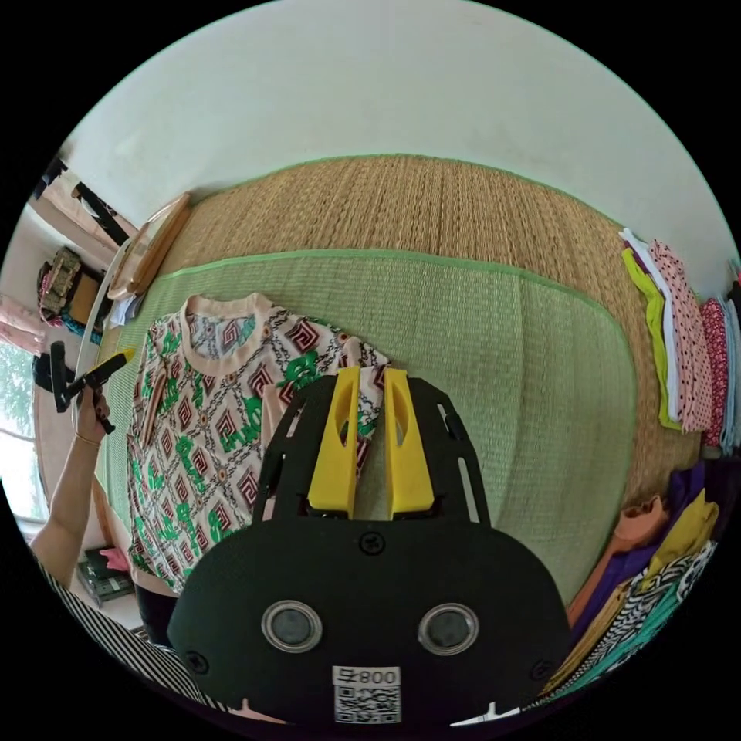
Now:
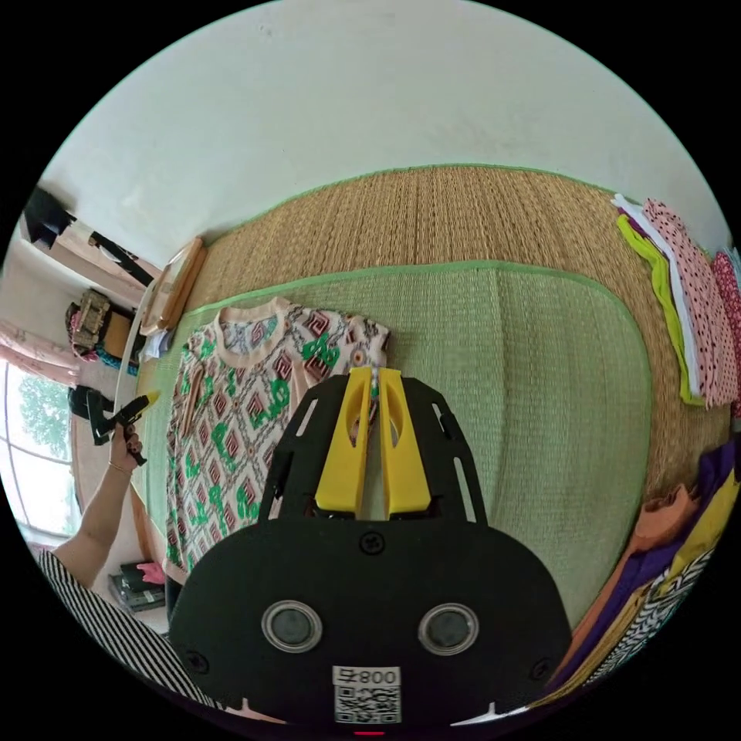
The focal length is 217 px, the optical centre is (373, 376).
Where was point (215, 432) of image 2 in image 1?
[180, 445]
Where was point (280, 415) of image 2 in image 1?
[256, 441]
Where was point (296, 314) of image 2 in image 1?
[278, 320]
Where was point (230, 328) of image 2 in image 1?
[198, 322]
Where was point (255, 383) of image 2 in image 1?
[226, 397]
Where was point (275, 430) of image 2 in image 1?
[250, 456]
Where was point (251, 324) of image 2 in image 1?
[223, 321]
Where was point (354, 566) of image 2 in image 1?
on the gripper
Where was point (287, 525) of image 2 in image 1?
on the gripper
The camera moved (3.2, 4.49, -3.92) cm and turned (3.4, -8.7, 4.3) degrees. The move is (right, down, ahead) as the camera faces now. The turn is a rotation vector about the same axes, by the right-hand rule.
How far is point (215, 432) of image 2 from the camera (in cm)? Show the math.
Same point in image 1: (180, 445)
Lens distortion: too large to triangulate
Depth ~ 31.7 cm
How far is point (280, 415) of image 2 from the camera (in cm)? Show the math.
Same point in image 1: (256, 441)
Lens distortion: too large to triangulate
Depth ~ 27.1 cm
